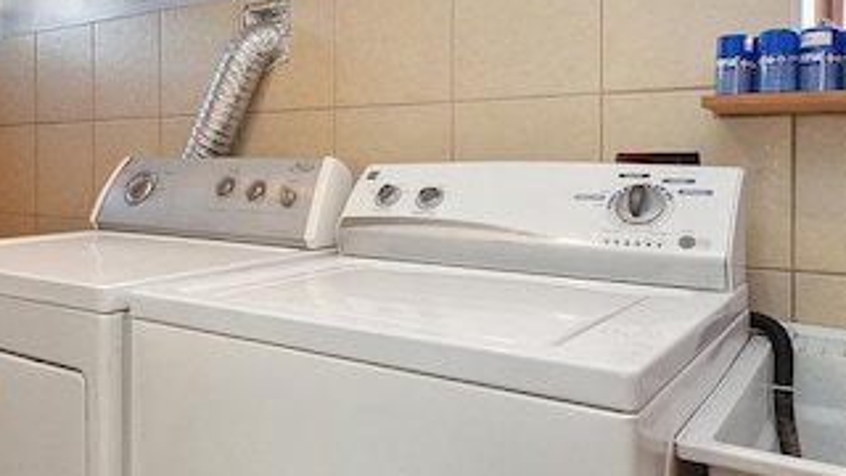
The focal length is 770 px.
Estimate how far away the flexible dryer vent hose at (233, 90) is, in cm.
192.3
